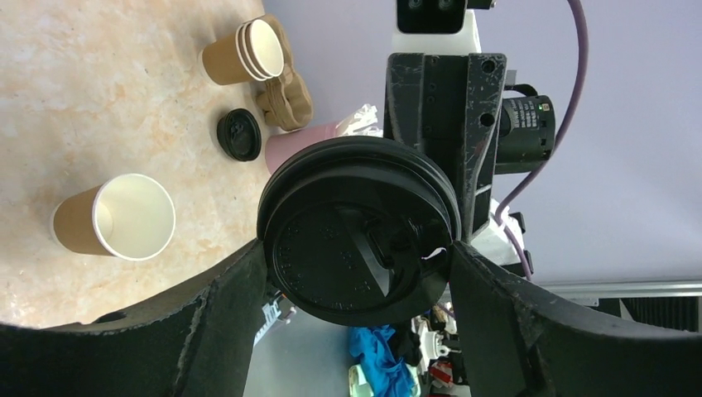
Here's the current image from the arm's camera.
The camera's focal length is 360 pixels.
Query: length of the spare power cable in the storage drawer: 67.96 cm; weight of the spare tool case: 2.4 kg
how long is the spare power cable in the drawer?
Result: the spare power cable is 67.96 cm long.
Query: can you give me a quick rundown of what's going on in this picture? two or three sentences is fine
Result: a gripper with dark fingers has a round black lid between them, right up close to the camera. on the pale mottled tabletop there are brown paper cups, some of them stacked, along with another black lid, a molded cardboard piece and something pink with white bits sticking out. past the table edge there's a jumble of stuff, including something bright blue, and some black hardware with a cable.
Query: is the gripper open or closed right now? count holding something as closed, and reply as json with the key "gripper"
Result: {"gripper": "closed"}
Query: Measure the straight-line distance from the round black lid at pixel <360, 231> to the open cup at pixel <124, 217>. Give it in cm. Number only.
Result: 39.2
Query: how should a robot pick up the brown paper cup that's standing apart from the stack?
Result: grip it lightly around the sides so the thin paper doesn't get crushed.
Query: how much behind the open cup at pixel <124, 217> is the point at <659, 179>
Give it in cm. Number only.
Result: 29.7
